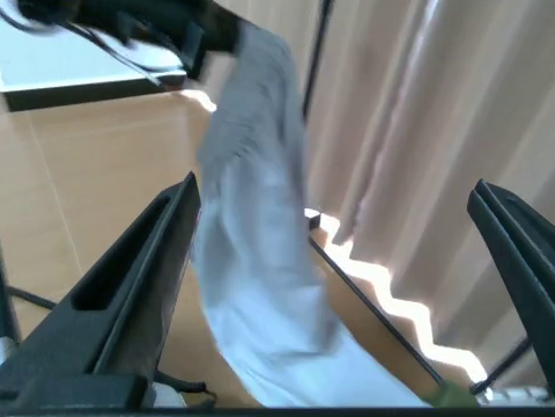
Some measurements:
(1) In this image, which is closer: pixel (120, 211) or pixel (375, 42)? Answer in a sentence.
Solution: Of pixel (120, 211) and pixel (375, 42), the shallower in depth is pixel (375, 42).
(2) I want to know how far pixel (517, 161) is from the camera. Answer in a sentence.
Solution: Relative to the camera, pixel (517, 161) sits at a depth of 71.6 cm.
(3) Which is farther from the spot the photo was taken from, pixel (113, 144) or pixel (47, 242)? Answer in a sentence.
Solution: For pixel (113, 144) versus pixel (47, 242), the deeper object is pixel (113, 144).
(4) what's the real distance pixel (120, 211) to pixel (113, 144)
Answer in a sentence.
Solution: The real-world distance between pixel (120, 211) and pixel (113, 144) is approximately 44.2 cm.
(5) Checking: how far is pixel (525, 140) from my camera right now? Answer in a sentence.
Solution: From the lens, pixel (525, 140) is about 69.0 cm away.
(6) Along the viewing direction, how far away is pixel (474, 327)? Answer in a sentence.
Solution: The camera is separated from pixel (474, 327) by 97.7 cm.
